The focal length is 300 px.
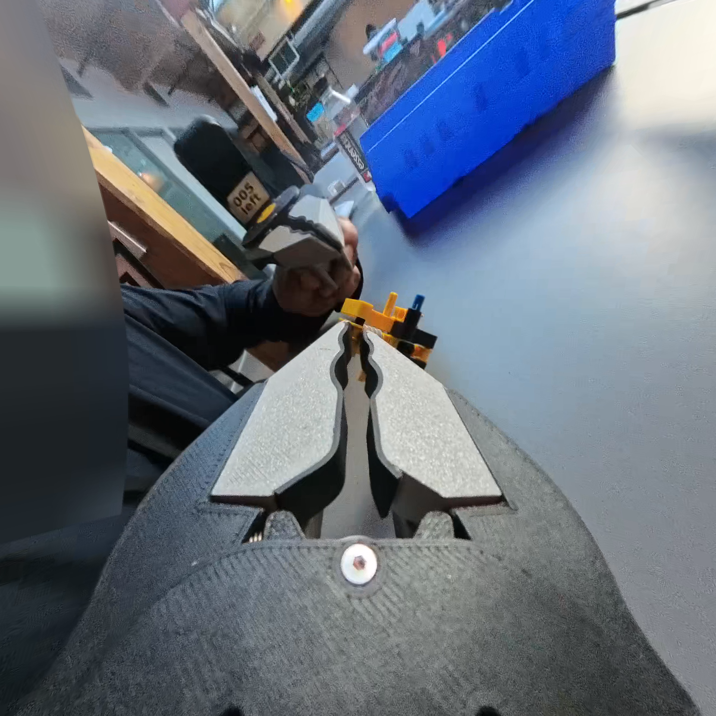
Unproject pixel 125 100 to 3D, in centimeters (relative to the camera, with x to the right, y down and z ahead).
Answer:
(-297.0, -328.9, 384.3)

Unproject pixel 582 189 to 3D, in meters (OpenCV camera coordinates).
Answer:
(0.178, -0.134, 0.239)

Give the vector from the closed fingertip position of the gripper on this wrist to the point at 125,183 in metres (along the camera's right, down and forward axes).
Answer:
(-0.706, -0.516, 0.761)

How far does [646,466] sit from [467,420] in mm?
93

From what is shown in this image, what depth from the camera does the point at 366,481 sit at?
0.650 feet

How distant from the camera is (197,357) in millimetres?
435

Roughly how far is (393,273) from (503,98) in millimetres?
229

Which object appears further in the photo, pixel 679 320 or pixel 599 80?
pixel 599 80

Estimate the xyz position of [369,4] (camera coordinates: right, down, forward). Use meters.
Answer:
(0.183, -5.698, 4.844)

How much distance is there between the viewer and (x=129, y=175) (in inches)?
37.76

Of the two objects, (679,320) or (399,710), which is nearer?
(399,710)

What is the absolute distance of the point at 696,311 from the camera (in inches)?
5.46

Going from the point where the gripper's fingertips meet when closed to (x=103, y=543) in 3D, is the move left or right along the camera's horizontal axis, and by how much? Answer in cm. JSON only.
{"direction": "left", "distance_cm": 19.4}

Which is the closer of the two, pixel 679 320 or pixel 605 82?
pixel 679 320

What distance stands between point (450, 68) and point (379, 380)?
1.977 ft

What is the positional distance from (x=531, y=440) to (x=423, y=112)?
0.374 meters

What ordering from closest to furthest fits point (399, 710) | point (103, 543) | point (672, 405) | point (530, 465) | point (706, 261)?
point (399, 710)
point (530, 465)
point (672, 405)
point (706, 261)
point (103, 543)

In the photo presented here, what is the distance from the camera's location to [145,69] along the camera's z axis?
3.941 m

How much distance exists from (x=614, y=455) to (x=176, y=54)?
711.2 centimetres

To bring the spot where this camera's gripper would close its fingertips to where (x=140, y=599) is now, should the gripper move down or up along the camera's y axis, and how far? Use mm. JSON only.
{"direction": "down", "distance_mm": 53}

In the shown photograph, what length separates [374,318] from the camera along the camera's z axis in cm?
15.7

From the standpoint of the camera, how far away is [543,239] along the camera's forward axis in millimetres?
233

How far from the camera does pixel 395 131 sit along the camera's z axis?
35.2 cm

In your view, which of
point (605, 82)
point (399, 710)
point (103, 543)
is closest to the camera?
point (399, 710)

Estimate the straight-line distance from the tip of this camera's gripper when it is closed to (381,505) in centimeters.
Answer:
10.1

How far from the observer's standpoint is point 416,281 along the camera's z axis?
314 mm

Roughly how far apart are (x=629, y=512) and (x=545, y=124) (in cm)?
41.7
